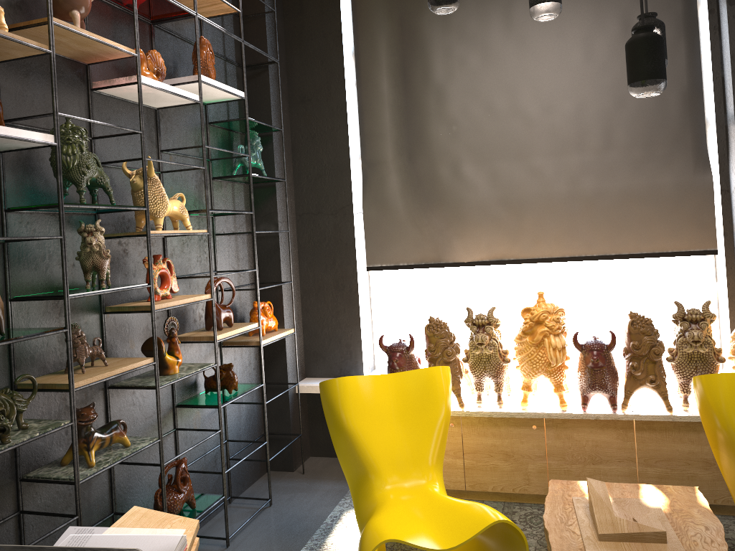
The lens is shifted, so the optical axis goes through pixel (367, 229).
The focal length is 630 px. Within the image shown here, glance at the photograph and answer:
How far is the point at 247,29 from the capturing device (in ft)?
14.2

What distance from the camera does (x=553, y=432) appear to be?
3446 millimetres

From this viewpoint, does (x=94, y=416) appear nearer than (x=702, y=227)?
Yes

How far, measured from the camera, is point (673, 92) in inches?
150

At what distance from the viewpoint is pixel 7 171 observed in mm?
2412

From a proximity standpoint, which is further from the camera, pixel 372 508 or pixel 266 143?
pixel 266 143

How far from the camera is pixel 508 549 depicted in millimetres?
2556

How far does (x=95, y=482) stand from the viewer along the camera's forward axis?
2746 mm

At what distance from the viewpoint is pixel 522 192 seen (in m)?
4.07

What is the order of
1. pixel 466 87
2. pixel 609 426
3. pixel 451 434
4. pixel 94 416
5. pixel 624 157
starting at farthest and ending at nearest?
pixel 466 87 > pixel 624 157 > pixel 451 434 > pixel 609 426 > pixel 94 416

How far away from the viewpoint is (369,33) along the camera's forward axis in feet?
14.3

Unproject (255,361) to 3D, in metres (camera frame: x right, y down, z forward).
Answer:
(-0.74, 0.88, 4.21)

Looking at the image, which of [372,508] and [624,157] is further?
[624,157]

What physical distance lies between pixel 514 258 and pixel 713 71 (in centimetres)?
161

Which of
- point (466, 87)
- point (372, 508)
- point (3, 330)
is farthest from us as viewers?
point (466, 87)

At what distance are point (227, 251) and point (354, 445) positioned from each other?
1578 millimetres

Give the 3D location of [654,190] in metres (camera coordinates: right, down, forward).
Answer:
(1.74, -0.24, 3.84)

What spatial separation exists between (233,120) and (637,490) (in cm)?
287

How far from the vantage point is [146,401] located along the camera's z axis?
3111 mm

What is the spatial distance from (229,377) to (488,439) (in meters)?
1.48

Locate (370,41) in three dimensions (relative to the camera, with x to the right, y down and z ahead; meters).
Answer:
(0.02, -1.30, 4.37)

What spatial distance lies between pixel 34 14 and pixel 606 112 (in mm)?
3143

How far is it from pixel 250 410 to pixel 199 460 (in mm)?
624
